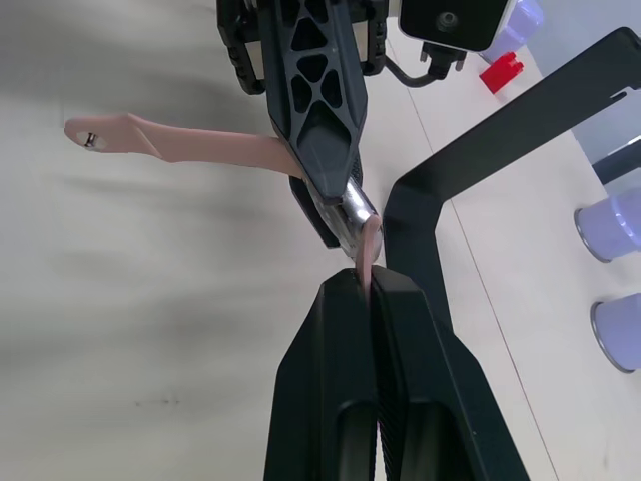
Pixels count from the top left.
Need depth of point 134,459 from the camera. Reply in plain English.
The picture puts point 134,459 at a depth of 5.6 inches.

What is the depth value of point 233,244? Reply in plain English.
Along the camera's viewing axis, point 233,244 is 8.0 inches out.

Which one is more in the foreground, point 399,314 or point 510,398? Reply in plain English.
In the depth comparison of point 399,314 and point 510,398, the closer one is point 399,314.

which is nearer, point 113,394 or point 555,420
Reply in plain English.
For point 113,394 versus point 555,420, closer to the camera is point 113,394.

